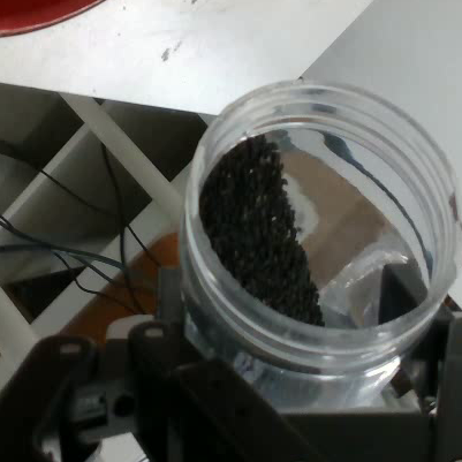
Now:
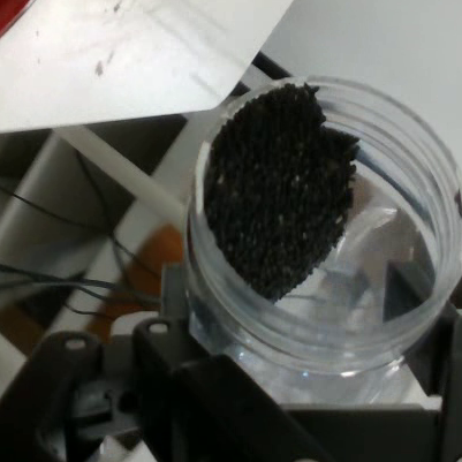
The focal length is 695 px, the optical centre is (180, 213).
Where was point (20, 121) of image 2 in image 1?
[88, 87]
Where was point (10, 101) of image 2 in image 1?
[85, 67]
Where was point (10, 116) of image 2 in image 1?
[81, 81]
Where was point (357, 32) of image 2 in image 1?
[396, 76]
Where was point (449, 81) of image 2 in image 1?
out of view
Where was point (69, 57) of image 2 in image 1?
[144, 37]
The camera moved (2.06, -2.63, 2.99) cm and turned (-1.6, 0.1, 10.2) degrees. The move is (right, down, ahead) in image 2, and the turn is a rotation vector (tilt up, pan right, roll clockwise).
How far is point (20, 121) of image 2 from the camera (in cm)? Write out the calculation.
Match in image 1: (88, 87)
Lens distortion: small
Corrected for the turn = (88, 87) rotated by (1.6, -0.1, -10.2) degrees = (64, 85)
Parallax in x = 64 - 20 = 44 px
Pixels from centre = 64 - 180 = -116 px
Depth = (focal length * move right - pixels from centre * move ahead) / parallax = (695 * 2.06 - (-116) * 2.99) / 44 = (1431.7 - (-346.84)) / 44 = 1778.54 / 44 = 40.4 cm
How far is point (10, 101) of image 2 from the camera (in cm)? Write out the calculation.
Match in image 1: (85, 67)
Lens distortion: small
Corrected for the turn = (85, 67) rotated by (1.6, -0.1, -10.2) degrees = (57, 66)
Parallax in x = 57 - 10 = 47 px
Pixels from centre = 57 - 180 = -123 px
Depth = (focal length * move right - pixels from centre * move ahead) / parallax = (695 * 2.06 - (-123) * 2.99) / 47 = (1431.7 - (-367.77)) / 47 = 1799.47 / 47 = 38.3 cm
